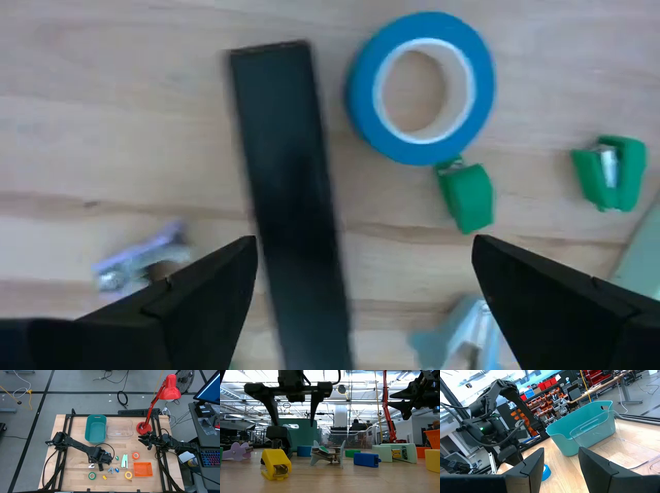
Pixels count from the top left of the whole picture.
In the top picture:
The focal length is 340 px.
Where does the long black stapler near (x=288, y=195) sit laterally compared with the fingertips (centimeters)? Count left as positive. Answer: +2.7
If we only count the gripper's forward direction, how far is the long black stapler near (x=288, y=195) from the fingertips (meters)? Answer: 0.022
